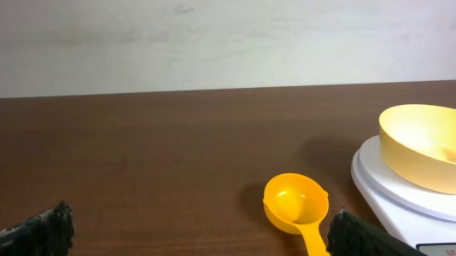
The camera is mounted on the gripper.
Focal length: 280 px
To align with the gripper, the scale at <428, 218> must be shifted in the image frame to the left.
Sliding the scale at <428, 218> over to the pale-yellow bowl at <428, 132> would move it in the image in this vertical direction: up.
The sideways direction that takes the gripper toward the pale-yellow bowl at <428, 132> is right.
